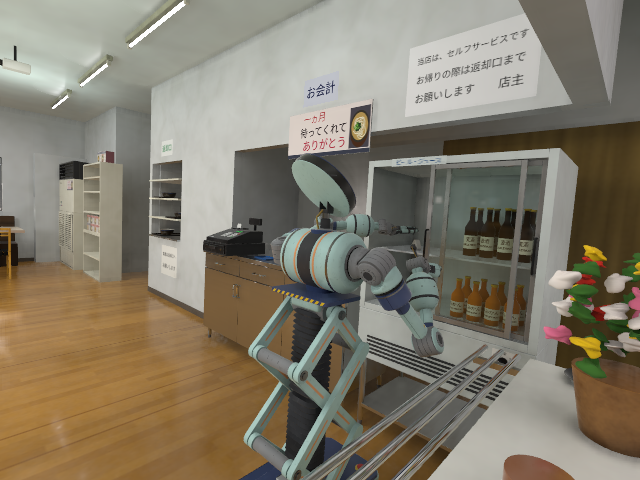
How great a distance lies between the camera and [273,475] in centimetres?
136.8

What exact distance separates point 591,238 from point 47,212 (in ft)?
26.826

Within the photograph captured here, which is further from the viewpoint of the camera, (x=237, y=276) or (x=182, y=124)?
(x=182, y=124)

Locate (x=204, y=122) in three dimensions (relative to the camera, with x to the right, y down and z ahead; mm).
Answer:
(-1252, -1274, 3716)

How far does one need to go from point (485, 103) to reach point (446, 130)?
1087 mm

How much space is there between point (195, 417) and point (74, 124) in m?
7.205

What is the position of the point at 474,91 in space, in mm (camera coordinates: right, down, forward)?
(813, -782, 1804)

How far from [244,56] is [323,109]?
124.5 centimetres

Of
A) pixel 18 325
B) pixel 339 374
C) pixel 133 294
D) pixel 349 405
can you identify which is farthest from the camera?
pixel 133 294

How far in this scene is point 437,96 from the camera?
1941 millimetres

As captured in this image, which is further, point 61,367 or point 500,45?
point 61,367

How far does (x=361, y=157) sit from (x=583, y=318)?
277.3cm

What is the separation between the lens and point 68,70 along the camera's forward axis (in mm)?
4185

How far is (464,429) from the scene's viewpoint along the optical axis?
6.037 ft

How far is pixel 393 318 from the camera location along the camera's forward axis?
1.857 meters

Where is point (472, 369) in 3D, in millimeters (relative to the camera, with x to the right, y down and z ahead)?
(703, 597, 1579)

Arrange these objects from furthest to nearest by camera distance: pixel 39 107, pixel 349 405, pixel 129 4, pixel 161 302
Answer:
1. pixel 39 107
2. pixel 161 302
3. pixel 129 4
4. pixel 349 405

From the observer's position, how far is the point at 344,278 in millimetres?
1140

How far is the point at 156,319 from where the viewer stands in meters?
3.703

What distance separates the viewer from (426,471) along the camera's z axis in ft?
5.608

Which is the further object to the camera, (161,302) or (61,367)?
(161,302)

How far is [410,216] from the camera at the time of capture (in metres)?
2.283

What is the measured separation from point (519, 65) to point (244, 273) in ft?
7.341
